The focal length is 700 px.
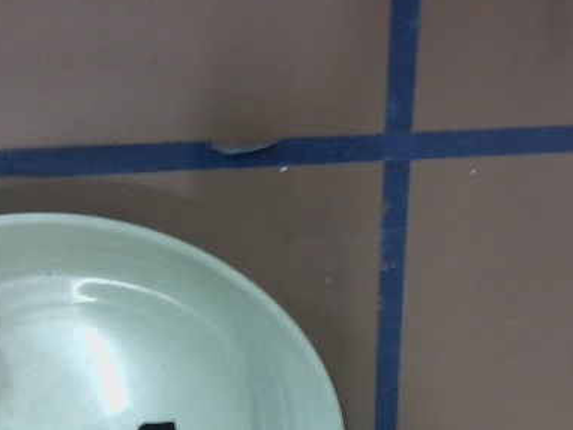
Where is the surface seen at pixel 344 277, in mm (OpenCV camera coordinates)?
(21, 23, 259)

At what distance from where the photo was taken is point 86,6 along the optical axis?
22.4 cm

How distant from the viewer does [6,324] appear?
246 mm

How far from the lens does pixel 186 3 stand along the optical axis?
0.742 ft

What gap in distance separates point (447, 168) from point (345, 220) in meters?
0.041

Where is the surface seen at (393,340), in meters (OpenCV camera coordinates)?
(0.042, 0.049, 0.270)

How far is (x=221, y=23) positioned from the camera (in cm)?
22.9

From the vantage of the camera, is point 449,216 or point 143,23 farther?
point 449,216

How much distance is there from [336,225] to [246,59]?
65 millimetres

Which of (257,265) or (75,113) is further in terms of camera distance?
(257,265)

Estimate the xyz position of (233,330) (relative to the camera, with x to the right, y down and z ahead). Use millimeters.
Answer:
(-19, 41, 249)

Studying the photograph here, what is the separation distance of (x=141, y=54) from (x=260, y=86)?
0.038m

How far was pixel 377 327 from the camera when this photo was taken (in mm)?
267

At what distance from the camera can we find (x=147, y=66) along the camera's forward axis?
231mm

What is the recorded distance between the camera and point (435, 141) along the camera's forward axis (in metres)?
0.246

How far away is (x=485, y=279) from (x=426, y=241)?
1.16 inches

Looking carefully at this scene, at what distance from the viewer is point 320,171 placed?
24.6 centimetres

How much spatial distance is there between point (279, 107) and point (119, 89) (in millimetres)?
52

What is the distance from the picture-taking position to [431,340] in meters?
0.271

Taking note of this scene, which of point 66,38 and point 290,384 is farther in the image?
point 290,384

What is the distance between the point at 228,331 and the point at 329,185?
0.063 meters
